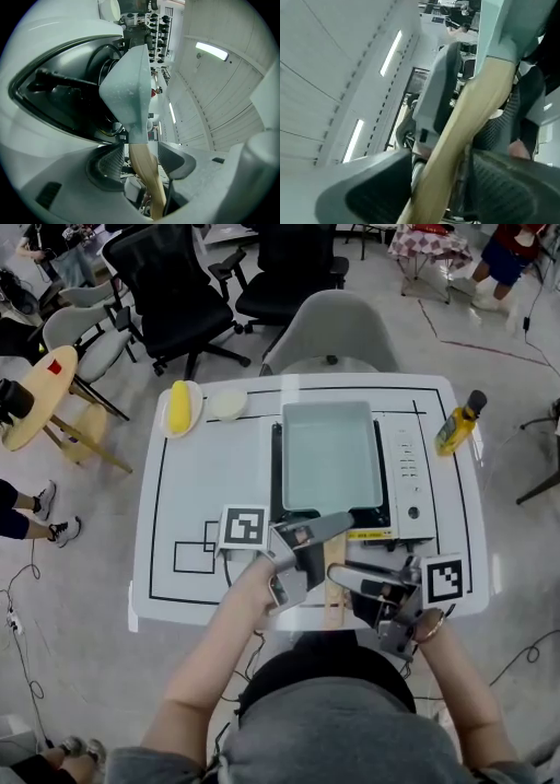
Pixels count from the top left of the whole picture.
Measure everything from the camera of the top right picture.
**Question:** Given pixel (328, 29) and pixel (333, 100), return the one farther from the camera.
**Answer:** Pixel (333, 100)

**Question:** Along the viewing direction, how far away is pixel (306, 52) in feet?
**Answer:** 5.9ft

**Question:** Compute the norm of the vector from pixel (333, 100) to pixel (377, 13). Use feet.
**Answer:** 6.3ft

